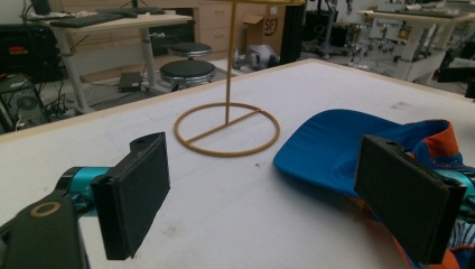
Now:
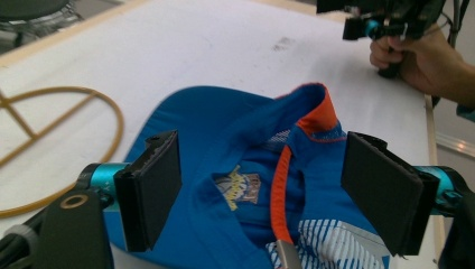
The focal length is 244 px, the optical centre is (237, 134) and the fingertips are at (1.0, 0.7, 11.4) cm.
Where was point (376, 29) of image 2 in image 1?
out of view
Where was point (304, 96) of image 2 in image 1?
[427, 129]
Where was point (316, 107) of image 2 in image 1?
[440, 132]
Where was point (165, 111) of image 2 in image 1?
[314, 122]
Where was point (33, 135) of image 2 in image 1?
[227, 122]
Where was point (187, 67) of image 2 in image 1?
[320, 108]
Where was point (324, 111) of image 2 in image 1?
[447, 137]
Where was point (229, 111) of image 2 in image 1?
[364, 128]
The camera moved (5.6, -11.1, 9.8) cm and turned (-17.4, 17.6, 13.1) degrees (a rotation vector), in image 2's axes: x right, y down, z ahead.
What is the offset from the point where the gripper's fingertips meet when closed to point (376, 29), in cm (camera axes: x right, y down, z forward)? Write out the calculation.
Same point in image 1: out of view, so can't triangulate
Estimated depth ≈ 24.5 cm
Right of the camera ≈ 14.1 cm
Down from the camera ≈ -10.6 cm
Offset = (right, down, depth) − fingertips = (14.1, -10.6, 24.5) − (1.0, 0.7, 11.4) = (13.1, -11.3, 13.1) cm
Would closing now pinch that exact spot? no
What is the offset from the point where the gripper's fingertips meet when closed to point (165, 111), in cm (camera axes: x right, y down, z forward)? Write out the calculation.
Same point in image 1: (314, 122)
Lens distortion: small
Without the rotation = (314, 122) rotated by (17.4, -17.6, -13.1) degrees = (226, 37)
Disparity in y = 37 − 111 = -74 px
Pixels from centre = 37 − 134 = -97 px
Depth = (focal length × move down − pixels from centre × move ahead) ÷ disparity = (244 × (-11.1) − (-97) × 9.8) ÷ (-74) = (-2708.4 − (-950.6)) ÷ (-74) = -1757.8 ÷ (-74) = 23.8 cm
Right of the camera = (x − centre x) × depth ÷ focal length = (165 − 237) × 23.8 ÷ 244 = -7.0 cm
Down from the camera = (y − centre y) × depth ÷ focal length = (111 − 134) × 23.8 ÷ 244 = -2.2 cm
Offset = (right, down, depth) − fingertips = (-7.0, -2.2, 23.8) − (1.0, 0.7, 11.4) = (-8.0, -2.9, 12.4) cm
Would closing now pinch that exact spot? no
